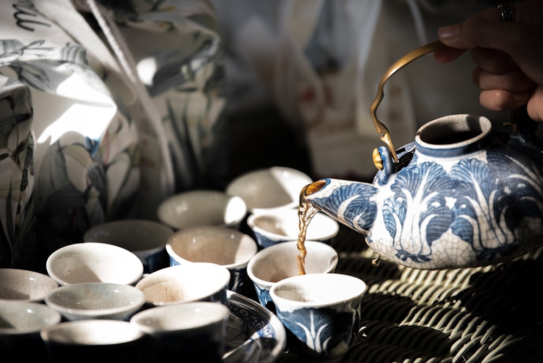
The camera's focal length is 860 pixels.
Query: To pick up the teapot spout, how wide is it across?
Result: 2.9 centimetres
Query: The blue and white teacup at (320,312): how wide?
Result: 6.4 centimetres
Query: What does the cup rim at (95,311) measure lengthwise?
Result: 6.4 centimetres
